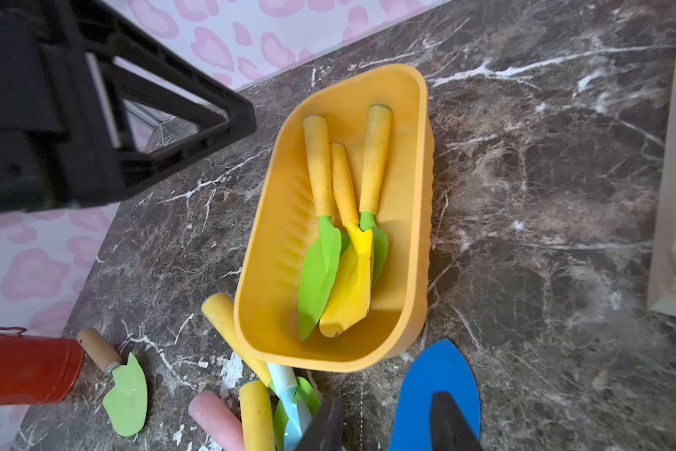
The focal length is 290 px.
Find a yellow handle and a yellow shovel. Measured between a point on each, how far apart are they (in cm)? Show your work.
Yellow handle: at (379, 117), depth ≈ 28.3 cm
Yellow shovel: at (347, 304), depth ≈ 24.0 cm
Difference across the image ≈ 16.6 cm
Depth difference = 28.3 - 24.0 = 4.3 cm
Straight-line distance = √(difference across the image² + depth difference²) = √(16.6² + 4.3²) = 17.1 cm
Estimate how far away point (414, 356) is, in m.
0.231
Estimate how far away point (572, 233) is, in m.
0.210
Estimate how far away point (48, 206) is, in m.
0.082
